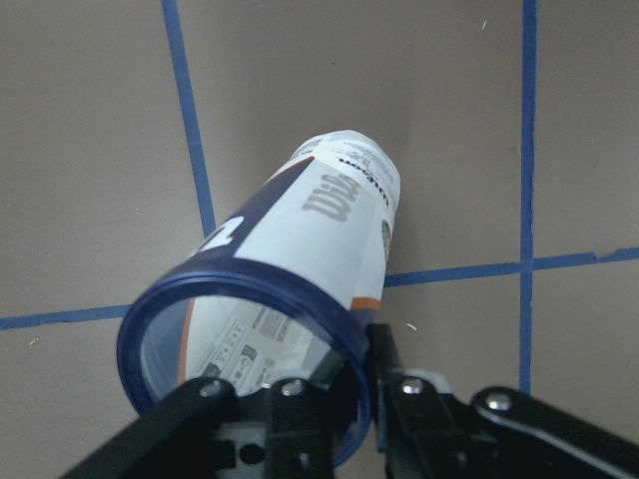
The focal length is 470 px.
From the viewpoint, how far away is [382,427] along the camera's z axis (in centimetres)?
12.2

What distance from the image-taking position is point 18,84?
307 mm

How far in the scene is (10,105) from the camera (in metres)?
0.310

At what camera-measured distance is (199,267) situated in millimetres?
133

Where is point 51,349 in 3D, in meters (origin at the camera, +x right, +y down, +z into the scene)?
(-0.209, 0.085, 0.352)

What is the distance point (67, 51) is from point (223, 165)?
0.122 m

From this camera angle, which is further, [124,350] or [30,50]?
[30,50]

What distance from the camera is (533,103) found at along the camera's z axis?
1.089 ft

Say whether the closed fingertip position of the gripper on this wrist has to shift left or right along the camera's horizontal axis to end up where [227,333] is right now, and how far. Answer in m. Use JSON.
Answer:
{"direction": "left", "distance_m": 0.047}

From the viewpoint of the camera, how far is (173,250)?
341mm

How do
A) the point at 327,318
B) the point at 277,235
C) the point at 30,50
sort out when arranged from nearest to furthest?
1. the point at 327,318
2. the point at 277,235
3. the point at 30,50

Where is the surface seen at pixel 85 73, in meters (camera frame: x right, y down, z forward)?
(-0.160, -0.109, 0.308)

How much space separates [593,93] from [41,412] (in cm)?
48.1

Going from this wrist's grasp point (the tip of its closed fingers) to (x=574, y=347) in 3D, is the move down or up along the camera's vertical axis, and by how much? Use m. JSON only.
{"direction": "down", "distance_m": 0.051}

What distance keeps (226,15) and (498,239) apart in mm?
250

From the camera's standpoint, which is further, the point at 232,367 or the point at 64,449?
the point at 64,449

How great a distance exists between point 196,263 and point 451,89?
25.3 centimetres

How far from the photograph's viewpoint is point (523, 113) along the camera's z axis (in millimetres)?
333

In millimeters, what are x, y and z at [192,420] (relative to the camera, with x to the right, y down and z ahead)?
(-29, 39, 99)

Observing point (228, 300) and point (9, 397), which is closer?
point (228, 300)

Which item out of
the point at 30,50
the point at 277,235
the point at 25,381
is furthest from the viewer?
the point at 25,381

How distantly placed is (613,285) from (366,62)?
260mm

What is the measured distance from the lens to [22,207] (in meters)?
0.326

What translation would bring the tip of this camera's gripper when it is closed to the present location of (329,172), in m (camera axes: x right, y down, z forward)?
(-0.010, -0.069, 0.056)

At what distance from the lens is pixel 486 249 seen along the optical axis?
0.356m

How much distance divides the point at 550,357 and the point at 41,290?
399 millimetres

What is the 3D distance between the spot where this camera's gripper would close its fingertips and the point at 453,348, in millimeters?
238
